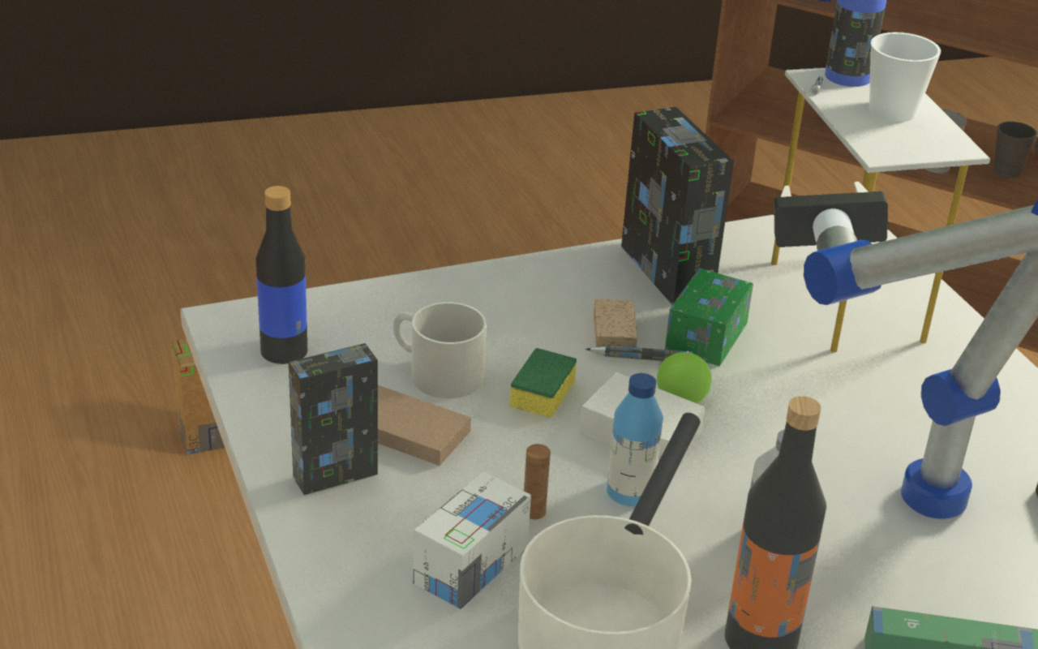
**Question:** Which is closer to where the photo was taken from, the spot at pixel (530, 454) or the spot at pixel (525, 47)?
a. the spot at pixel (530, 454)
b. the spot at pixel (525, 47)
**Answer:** a

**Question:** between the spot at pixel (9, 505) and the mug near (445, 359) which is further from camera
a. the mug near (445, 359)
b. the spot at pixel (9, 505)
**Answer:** b

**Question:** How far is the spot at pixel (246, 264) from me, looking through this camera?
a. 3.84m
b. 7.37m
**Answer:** a

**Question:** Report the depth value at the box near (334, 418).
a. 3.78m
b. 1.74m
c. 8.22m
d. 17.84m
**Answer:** b

